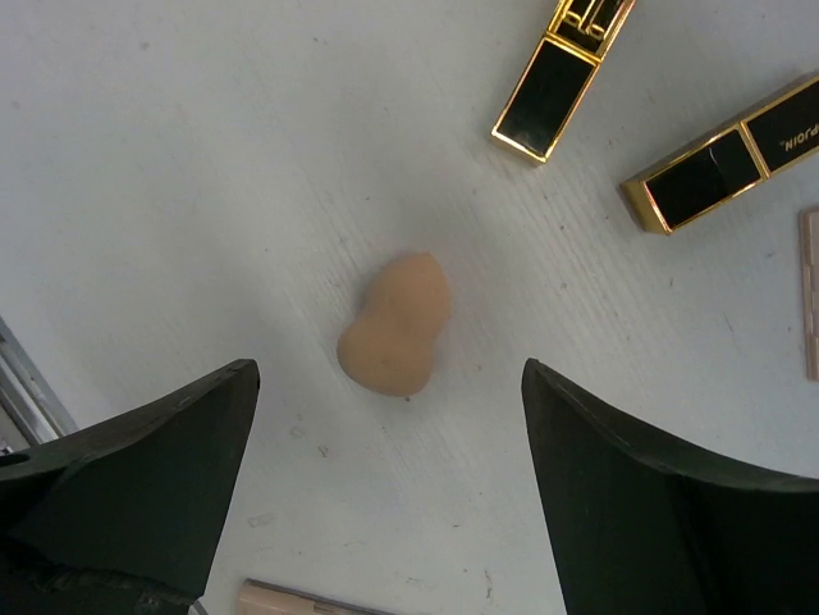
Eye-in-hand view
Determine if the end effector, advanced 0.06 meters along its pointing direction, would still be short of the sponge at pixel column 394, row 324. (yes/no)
no

